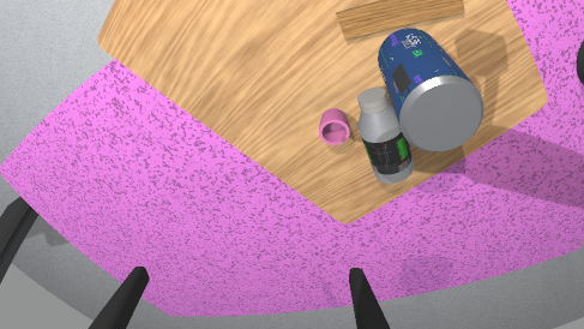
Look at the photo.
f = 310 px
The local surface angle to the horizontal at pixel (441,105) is 0°.
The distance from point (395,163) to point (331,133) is 8.0 cm.
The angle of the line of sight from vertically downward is 41°.
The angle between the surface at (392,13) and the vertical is 90°.
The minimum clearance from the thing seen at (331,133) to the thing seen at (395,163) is 0.9 cm.
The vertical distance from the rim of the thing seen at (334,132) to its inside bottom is 2.1 cm.
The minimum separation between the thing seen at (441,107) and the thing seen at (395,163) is 0.6 cm.
